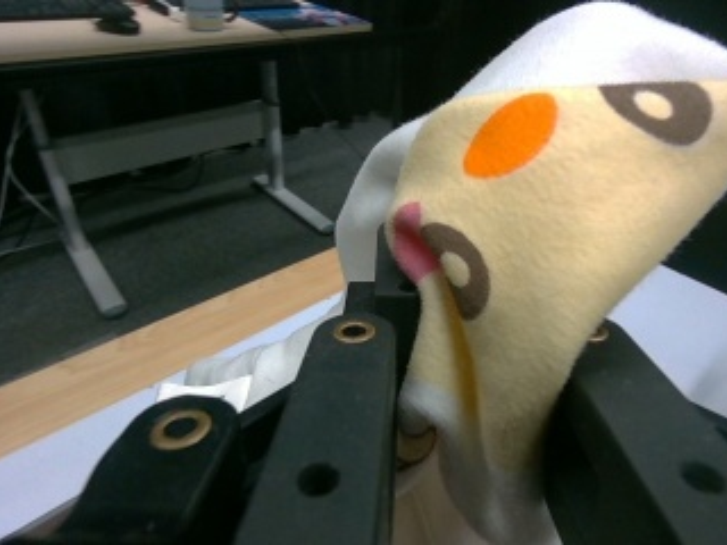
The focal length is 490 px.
Input: Of the two, the point at (x=607, y=298) and the point at (x=455, y=42), which one is farther back?
Output: The more distant is the point at (x=455, y=42).
Input: What depth does the camera see the point at (x=453, y=157) at?
Output: Roughly 0.07 m from the viewpoint.
Input: If I'm looking through this camera, how far away is the point at (x=78, y=246)?
Output: Depth: 1.73 m.
Input: For this photo, is the point at (x=119, y=332) or the point at (x=87, y=232) closer to the camera?
Output: The point at (x=119, y=332), I think.
Input: Give me the range from the camera to the point at (x=564, y=391).
Output: The camera is 0.07 m from the point at (x=564, y=391).
